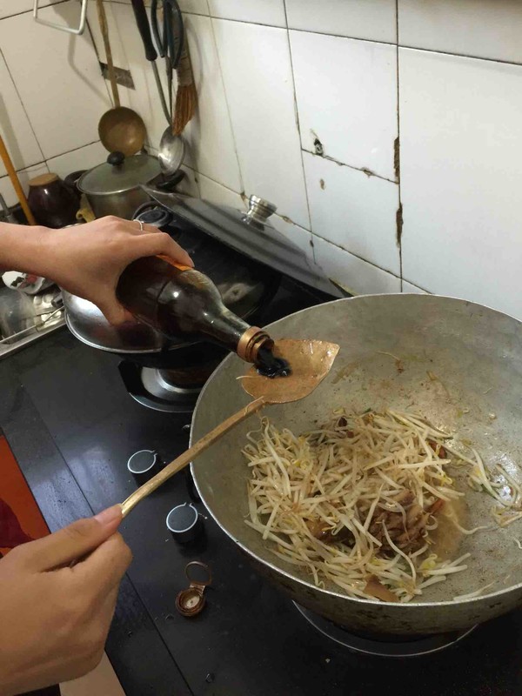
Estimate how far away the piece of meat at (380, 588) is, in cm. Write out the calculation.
Edge pixels: (369, 579), (396, 602)
Actual span ≈ 4.2 cm
Span in pixels = √((396 - 369)² + (602 - 579)²) = 35 px
Focal length ≈ 570 px
Depth = focal length · actual span / span in pixels = 570 · 4.2 / 35 = 68.4 cm
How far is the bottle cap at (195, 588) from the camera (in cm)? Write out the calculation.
Edge pixels: (203, 562), (186, 617)
Actual span ≈ 7.6 cm
Span in pixels = √((203 - 186)² + (617 - 562)²) = 58 px
Depth = focal length · actual span / span in pixels = 570 · 7.6 / 58 = 74.7 cm
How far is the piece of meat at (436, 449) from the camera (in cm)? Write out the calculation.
Edge pixels: (427, 442), (447, 455)
Actual span ≈ 3.4 cm
Span in pixels = √((447 - 427)² + (455 - 442)²) = 24 px
Depth = focal length · actual span / span in pixels = 570 · 3.4 / 24 = 80.8 cm
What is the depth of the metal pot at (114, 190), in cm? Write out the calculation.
Edge pixels: (81, 176), (159, 176)
Actual span ≈ 18.2 cm
Span in pixels = 159 - 81 = 78 px
Depth = focal length · actual span / span in pixels = 570 · 18.2 / 78 = 133.0 cm
